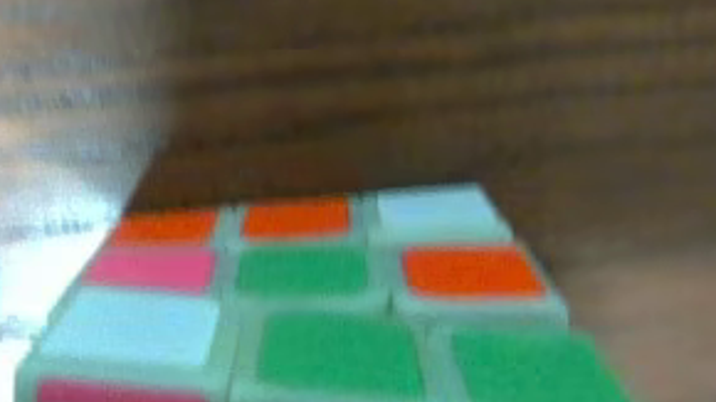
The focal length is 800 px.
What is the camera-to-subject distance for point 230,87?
0.116 meters

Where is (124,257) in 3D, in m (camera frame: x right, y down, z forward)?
(-0.029, 0.007, 0.097)

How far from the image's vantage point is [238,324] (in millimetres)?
84

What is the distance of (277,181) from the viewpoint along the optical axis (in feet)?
0.394

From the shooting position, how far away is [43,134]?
0.384ft

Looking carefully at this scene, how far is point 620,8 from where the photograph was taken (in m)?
0.114

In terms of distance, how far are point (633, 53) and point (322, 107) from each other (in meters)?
0.045

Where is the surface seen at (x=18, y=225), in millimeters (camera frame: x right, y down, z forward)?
(-53, 4, 121)

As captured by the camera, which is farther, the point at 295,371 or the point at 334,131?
the point at 334,131

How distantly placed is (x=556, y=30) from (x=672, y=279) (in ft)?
0.142

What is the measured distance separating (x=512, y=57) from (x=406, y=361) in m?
0.054

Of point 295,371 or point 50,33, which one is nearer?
point 295,371

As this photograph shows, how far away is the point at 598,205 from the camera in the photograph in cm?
12.3

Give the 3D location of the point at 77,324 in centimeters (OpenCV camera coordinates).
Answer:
(-2.8, 1.2, 8.0)

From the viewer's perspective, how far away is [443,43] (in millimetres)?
115

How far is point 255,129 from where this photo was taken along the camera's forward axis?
4.64 inches

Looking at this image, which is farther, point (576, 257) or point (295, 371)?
point (576, 257)

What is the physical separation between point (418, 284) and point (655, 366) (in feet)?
0.184

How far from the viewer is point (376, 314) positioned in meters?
0.089

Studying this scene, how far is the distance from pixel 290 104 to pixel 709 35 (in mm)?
61
